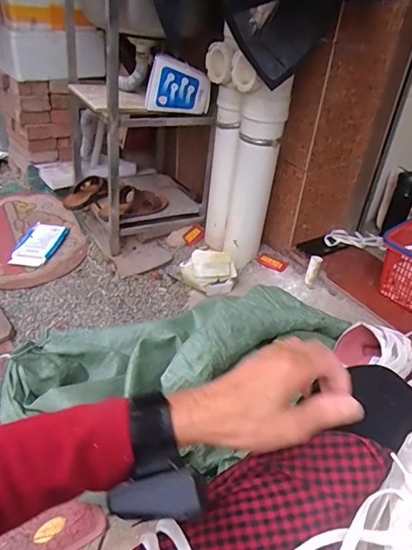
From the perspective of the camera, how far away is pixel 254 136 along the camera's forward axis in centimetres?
107.3

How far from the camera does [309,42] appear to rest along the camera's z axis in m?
0.86

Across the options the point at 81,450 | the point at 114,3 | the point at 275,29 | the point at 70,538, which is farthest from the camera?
the point at 114,3

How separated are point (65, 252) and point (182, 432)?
3.749ft

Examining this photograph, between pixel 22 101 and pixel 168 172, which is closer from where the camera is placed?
pixel 22 101

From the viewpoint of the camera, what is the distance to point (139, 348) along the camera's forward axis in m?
0.89

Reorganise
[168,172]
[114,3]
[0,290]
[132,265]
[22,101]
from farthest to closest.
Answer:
[168,172], [22,101], [132,265], [0,290], [114,3]

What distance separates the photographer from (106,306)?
1.18m

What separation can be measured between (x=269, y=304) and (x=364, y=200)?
0.55m

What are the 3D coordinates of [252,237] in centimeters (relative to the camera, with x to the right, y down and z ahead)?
(13.5, -11.0, 125.3)

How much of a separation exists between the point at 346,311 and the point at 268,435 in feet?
2.75

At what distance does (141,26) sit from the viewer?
1.14 meters

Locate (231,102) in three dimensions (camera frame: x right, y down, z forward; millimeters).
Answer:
(65, -443, 1105)

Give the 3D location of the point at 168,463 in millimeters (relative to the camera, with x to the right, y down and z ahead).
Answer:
(-28, 142, 323)

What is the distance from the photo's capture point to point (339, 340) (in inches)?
37.32

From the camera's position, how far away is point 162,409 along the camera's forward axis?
1.061 feet

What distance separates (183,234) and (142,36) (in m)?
0.58

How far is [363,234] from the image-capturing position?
1.34 meters

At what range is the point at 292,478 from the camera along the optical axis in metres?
0.37

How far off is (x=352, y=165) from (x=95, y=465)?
44.03 inches

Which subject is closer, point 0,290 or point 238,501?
point 238,501

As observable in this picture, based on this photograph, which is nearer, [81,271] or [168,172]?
[81,271]

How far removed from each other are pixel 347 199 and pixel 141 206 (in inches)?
24.84
